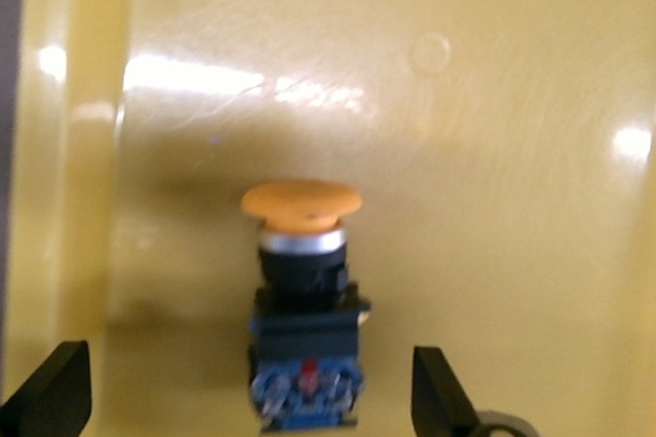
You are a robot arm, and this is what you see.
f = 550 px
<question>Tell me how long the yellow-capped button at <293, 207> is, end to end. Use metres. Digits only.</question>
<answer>0.043</answer>
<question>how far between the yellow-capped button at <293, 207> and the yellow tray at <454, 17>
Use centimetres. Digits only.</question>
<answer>9.4</answer>
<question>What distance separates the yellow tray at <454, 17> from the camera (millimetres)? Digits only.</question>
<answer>204</answer>
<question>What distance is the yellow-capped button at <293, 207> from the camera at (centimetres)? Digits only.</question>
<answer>17.9</answer>
